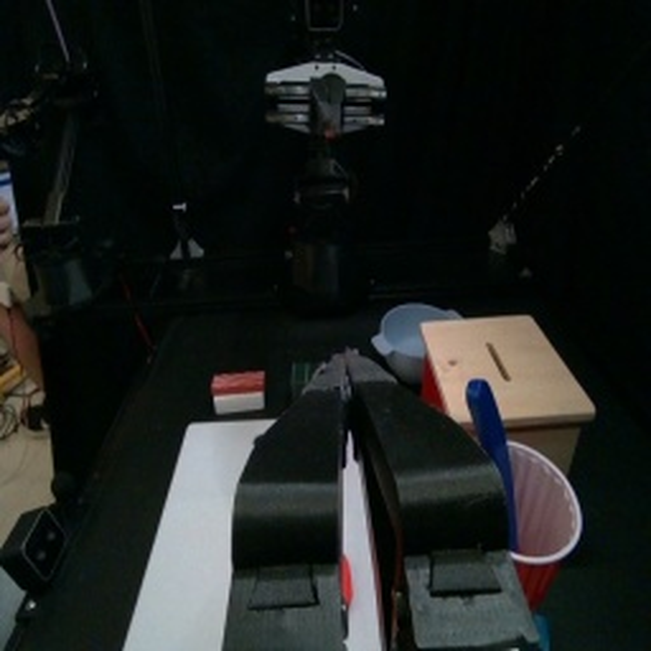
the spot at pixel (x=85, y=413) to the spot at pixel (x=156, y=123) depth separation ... 26.0 cm
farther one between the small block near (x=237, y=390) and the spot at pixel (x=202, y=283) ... the spot at pixel (x=202, y=283)
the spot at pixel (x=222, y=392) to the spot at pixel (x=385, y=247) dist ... 45.5 cm
